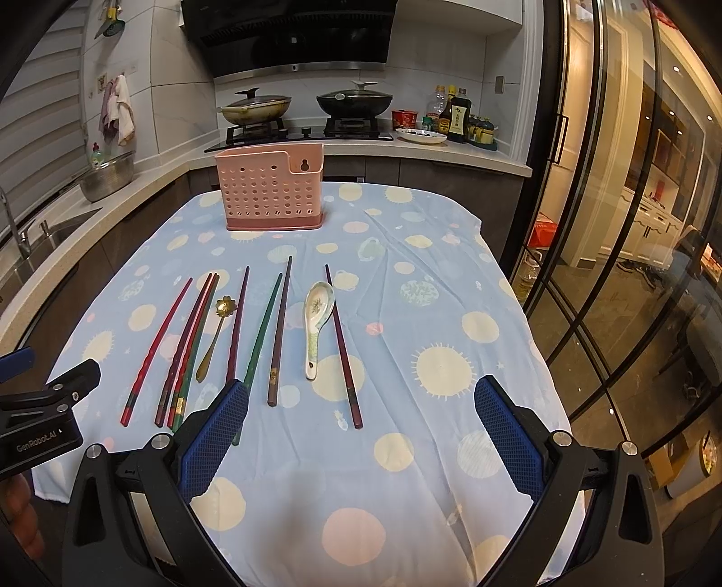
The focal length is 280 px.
Operator: How far from the spot at pixel [383, 381] is the spot at pixel [460, 165]?
[A] 35.7 inches
[B] 21.8 inches
[C] 95.6 inches
[D] 58.4 inches
Robot: A
Operator: How far from the camera would you say the spot at pixel [460, 165] is?
[A] 179.7 inches
[B] 60.0 inches
[C] 103.9 inches
[D] 34.7 inches
Robot: D
Operator: How far is the spot at pixel [436, 373] from me, looking through this camera?
[A] 23.0 inches
[B] 10.7 inches
Robot: B
Operator: Report the depth value at the spot at pixel [589, 241].
[A] 26.8 inches
[B] 67.7 inches
[C] 107.6 inches
[D] 42.6 inches
Robot: B
Operator: The spot at pixel [224, 305] vs the spot at pixel [383, 381]: is the first one farther from the camera?
[A] Yes
[B] No
Robot: A
Operator: Guess how far the spot at pixel [176, 290] is from the lens.
[A] 13.4 inches
[B] 5.1 inches
[C] 21.9 inches
[D] 8.2 inches
Robot: A
Operator: distance from camera to the spot at pixel [463, 271]?
[A] 9.8 inches
[B] 15.9 inches
Robot: B
